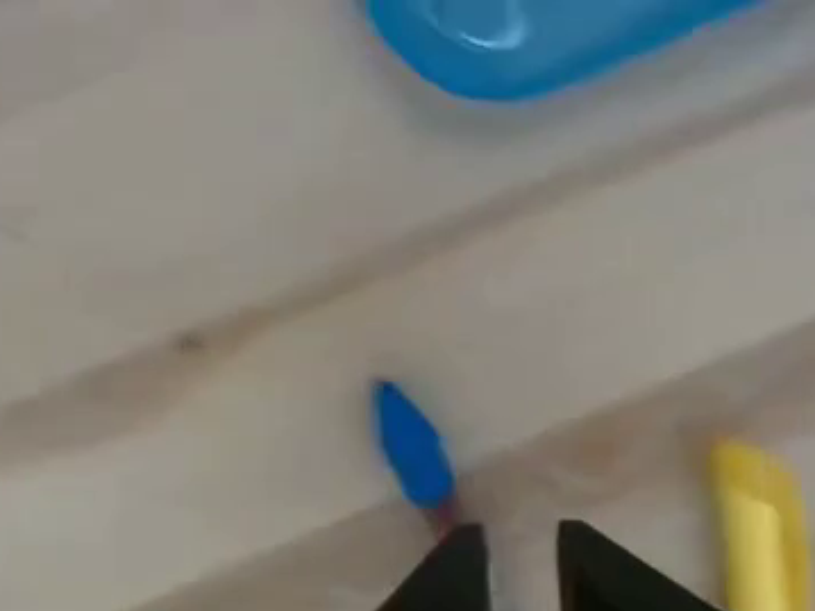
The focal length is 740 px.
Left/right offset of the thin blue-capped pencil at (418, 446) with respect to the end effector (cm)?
left by 1.5
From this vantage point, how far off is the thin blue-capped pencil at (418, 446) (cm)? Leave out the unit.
14.6
